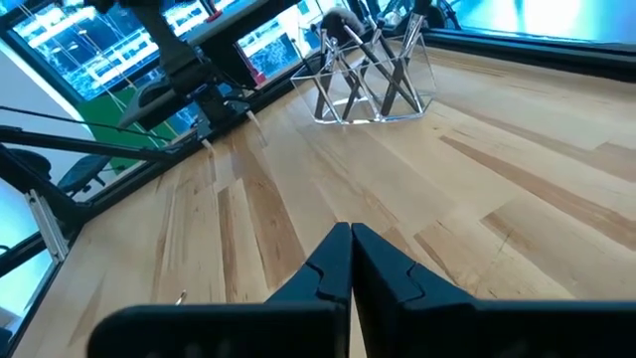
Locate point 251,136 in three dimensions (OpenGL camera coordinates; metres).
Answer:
(-0.131, 0.078, -0.590)

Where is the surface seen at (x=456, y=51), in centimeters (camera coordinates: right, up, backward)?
(19.4, 18.8, -47.0)

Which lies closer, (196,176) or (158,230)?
(158,230)

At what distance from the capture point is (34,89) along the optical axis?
108.37 inches

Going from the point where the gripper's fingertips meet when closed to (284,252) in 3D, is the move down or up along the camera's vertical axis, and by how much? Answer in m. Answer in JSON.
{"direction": "down", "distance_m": 0.053}

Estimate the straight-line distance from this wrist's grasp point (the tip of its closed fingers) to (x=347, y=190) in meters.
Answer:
0.236

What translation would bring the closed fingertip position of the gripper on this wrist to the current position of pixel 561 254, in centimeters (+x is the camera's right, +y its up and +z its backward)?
(13.6, -2.7, -8.8)

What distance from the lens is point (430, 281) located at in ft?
0.218

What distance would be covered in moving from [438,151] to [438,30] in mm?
305

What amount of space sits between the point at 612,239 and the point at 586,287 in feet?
0.122

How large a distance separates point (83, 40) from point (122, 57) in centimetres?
31.8

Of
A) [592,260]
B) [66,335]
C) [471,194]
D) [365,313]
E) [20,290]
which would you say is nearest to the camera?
[365,313]

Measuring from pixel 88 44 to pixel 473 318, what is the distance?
3.646m

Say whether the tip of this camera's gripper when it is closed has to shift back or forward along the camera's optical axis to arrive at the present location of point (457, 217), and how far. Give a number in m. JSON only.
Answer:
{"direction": "forward", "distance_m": 0.145}

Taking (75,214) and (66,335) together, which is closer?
(66,335)

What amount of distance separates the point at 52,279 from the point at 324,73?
1.803ft

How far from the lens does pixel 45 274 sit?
542mm

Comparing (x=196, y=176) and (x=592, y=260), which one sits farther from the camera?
(x=196, y=176)

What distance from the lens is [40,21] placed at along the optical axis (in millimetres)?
2651

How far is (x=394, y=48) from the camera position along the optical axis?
384mm

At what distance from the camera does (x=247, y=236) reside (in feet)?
1.200

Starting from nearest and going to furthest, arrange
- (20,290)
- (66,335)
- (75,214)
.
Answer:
(66,335)
(20,290)
(75,214)

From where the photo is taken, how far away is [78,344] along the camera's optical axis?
36.1cm

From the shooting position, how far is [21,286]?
0.555 meters

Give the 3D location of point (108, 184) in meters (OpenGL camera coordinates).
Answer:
(-0.473, -0.010, -0.705)

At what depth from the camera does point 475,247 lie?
0.749 feet

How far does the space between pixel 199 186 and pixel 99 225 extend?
249mm
